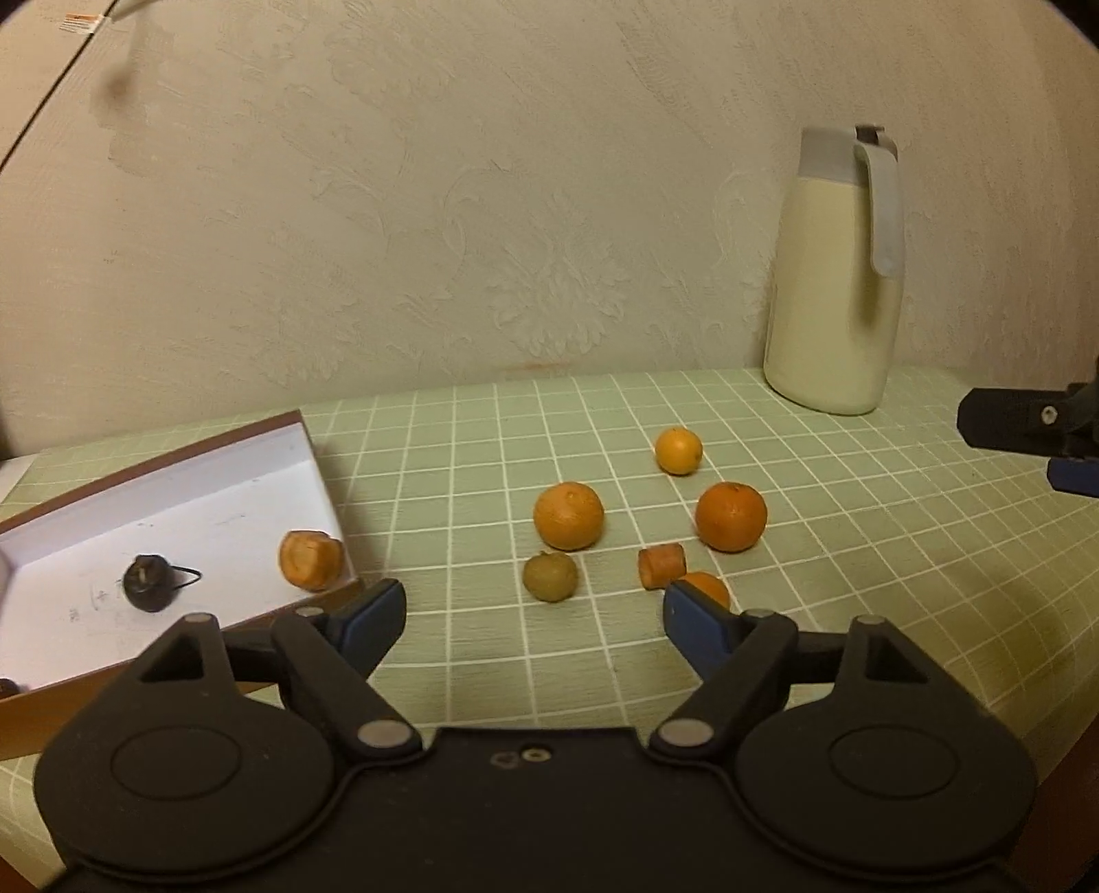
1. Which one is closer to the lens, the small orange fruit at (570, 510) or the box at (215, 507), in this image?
The small orange fruit is closer to the camera.
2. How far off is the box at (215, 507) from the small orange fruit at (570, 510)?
Close to 268 mm.
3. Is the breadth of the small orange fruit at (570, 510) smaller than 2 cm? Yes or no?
No.
